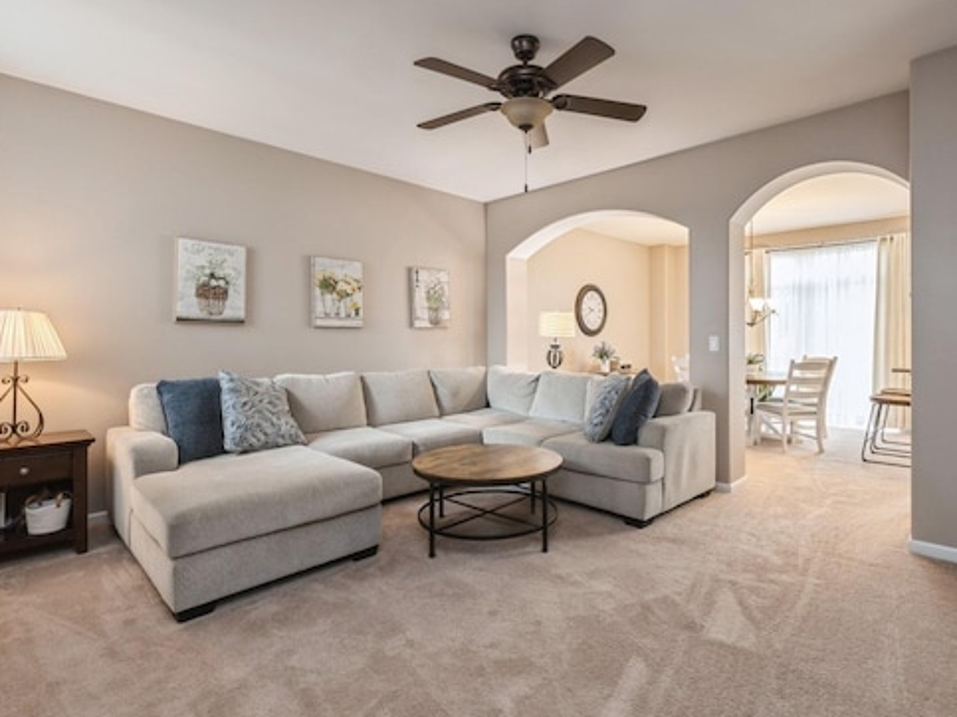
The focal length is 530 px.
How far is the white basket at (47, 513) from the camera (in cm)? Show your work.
Edges: (23, 509), (71, 509)
True span ≈ 25.9 cm
Apparent span = 71 - 23 = 48 px
Depth = focal length × true span / apparent span = 530 × 25.9 / 48 = 286.0 cm
